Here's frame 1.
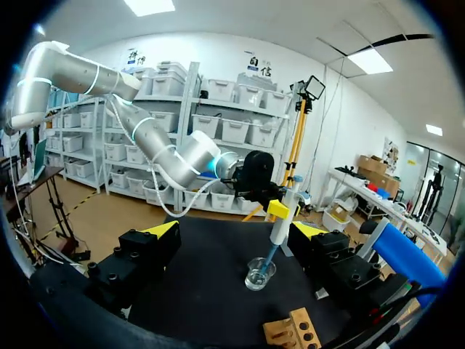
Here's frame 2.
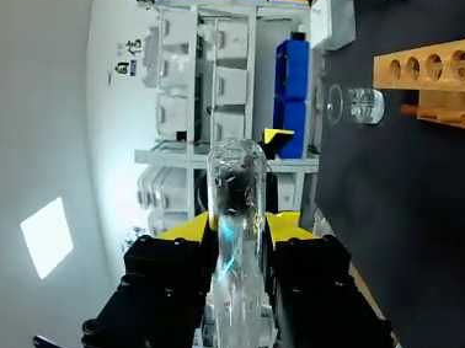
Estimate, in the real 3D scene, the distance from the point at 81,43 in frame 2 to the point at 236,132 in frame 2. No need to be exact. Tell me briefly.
approx 186 centimeters
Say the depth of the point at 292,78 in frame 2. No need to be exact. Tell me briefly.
Somewhere near 162 centimeters.
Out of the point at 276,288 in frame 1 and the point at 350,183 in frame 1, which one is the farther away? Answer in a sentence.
The point at 350,183 in frame 1 is farther.
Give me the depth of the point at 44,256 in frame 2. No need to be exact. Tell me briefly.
Approximately 180 centimeters.
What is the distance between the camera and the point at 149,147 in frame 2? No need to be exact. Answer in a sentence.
I'd say 248 centimeters.
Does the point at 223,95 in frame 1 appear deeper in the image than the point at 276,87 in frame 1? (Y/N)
N
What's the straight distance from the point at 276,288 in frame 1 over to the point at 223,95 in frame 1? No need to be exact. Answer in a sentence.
It comes to 163 centimeters.
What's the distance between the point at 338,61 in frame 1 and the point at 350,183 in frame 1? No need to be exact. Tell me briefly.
Just about 197 centimeters.
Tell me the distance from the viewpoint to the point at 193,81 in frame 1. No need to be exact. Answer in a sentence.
It's about 141 centimeters away.
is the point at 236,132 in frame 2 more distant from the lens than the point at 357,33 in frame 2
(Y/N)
Y
